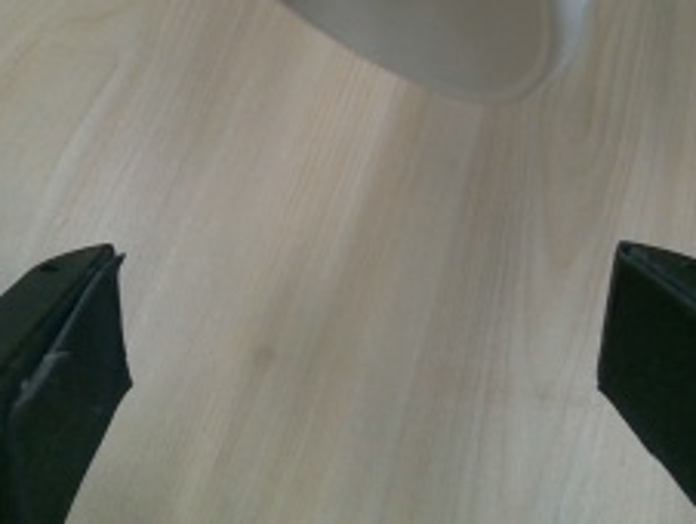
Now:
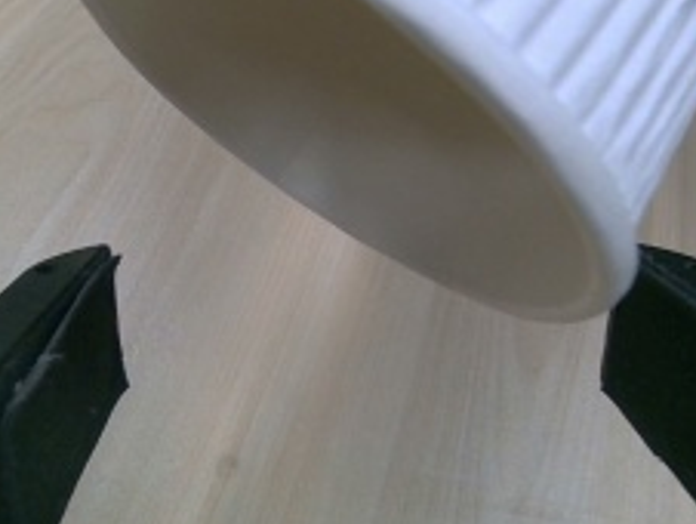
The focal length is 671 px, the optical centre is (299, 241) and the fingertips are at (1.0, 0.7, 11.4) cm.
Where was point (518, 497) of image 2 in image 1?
[546, 384]
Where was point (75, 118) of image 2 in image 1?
[102, 29]
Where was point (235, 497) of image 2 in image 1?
[273, 386]
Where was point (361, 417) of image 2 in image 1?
[393, 310]
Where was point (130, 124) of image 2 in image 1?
[157, 33]
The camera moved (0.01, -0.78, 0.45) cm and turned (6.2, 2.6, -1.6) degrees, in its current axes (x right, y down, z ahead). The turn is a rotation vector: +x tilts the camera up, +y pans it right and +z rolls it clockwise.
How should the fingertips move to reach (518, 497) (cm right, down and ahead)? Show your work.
In image 1: (546, 384)
Lens distortion: small
Without the rotation = (546, 384) rotated by (-6.2, -2.6, 1.6) degrees = (514, 466)
Shift in y = 466 - 497 = -31 px
Pixels from centre = 466 - 241 = 225 px
Depth = (focal length * move down - pixels from centre * move ahead) / shift = (671 * (-0.78) - 225 * 0.45) / (-31) = (-523.38 - 101.25) / (-31) = -624.63 / (-31) = 20.1 cm
Right of the camera = (x - centre x) * depth / focal length = (518 - 299) * 20.1 / 671 = 6.6 cm
Down from the camera = (y - centre y) * depth / focal length = (497 - 241) * 20.1 / 671 = 7.7 cm
From the fingertips = (right, down, depth) - fingertips = (6.6, 7.7, 20.1) - (1.0, 0.7, 11.4) = (5.6, 7.0, 8.7) cm
Would closing now pinch that exact spot? no
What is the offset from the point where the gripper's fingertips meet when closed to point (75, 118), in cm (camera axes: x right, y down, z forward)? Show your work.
In image 1: (102, 29)
Lens distortion: small
Without the rotation = (102, 29) rotated by (-6.2, -2.6, 1.6) degrees = (79, 98)
Shift in y = 98 - 118 = -20 px
Pixels from centre = 98 - 241 = -143 px
Depth = (focal length * move down - pixels from centre * move ahead) / shift = (671 * (-0.78) - (-143) * 0.45) / (-20) = (-523.38 - (-64.35)) / (-20) = -459.03 / (-20) = 23.0 cm
Right of the camera = (x - centre x) * depth / focal length = (75 - 299) * 23.0 / 671 = -7.7 cm
Down from the camera = (y - centre y) * depth / focal length = (118 - 241) * 23.0 / 671 = -4.2 cm
From the fingertips = (right, down, depth) - fingertips = (-7.7, -4.2, 23.0) - (1.0, 0.7, 11.4) = (-8.7, -4.9, 11.6) cm
Would closing now pinch that exact spot? no
